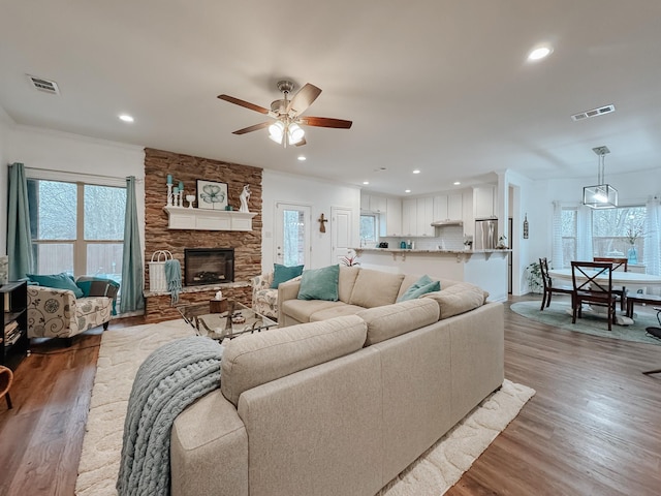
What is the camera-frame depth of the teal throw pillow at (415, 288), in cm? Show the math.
Opposite edges: (397, 299), (440, 284)
Actual size across the line of sight: about 38.8 cm
Apparent size = sqrt((440 - 397)^2 + (299 - 284)^2) = 46 px
Focal length: about 290 px
Distance from the camera = focal length * actual size / apparent size = 290 * 38.8 / 46 = 244.6 cm
